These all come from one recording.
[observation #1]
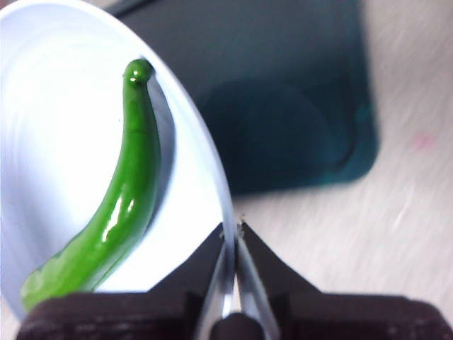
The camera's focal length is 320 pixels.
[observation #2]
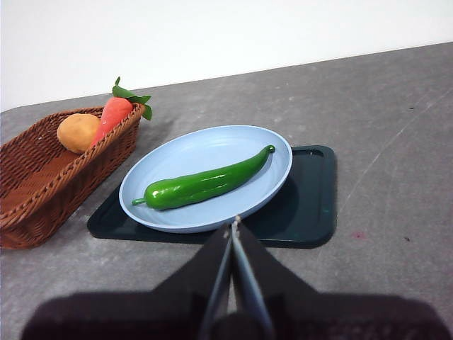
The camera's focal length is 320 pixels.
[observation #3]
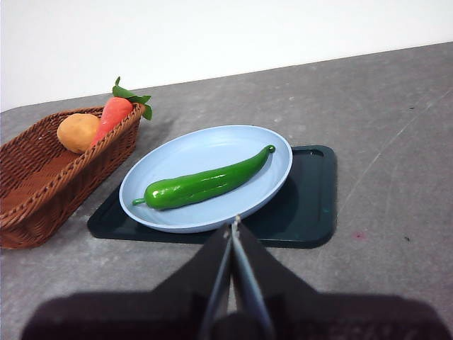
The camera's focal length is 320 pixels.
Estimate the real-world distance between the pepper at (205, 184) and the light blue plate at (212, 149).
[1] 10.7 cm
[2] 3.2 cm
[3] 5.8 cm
[1]
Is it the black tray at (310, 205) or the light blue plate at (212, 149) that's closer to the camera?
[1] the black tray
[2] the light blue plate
[1]
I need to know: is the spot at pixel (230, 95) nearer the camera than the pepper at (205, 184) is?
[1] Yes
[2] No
[2]
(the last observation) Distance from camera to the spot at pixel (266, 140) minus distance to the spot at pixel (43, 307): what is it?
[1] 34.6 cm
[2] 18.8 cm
[1]
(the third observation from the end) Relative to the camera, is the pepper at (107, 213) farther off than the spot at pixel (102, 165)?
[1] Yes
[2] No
[2]
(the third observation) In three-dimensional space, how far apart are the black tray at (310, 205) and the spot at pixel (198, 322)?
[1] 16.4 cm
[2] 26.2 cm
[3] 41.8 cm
[2]
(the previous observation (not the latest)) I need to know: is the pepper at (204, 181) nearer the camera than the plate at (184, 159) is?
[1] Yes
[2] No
[1]
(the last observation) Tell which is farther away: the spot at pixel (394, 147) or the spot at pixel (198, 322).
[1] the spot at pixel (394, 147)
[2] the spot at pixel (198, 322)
[1]
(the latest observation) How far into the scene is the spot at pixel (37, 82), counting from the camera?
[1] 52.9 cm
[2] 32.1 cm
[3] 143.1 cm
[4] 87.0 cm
[4]
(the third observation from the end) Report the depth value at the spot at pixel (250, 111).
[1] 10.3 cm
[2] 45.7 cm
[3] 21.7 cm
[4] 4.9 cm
[3]
